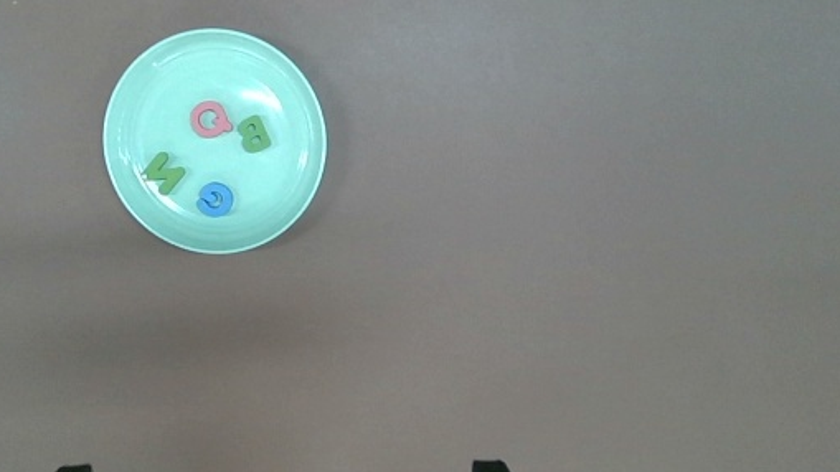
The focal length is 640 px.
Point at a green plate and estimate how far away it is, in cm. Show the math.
Pixel: (213, 134)
Endpoints: (215, 28), (215, 253)
Apparent size = 253 - 28 = 225 px
Actual size ≈ 19.8 cm
Depth = focal length * actual size / apparent size = 640 * 19.8 / 225 = 56.3 cm
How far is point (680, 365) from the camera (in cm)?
62.6
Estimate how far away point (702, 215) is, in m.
0.599
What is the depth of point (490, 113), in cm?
58.4
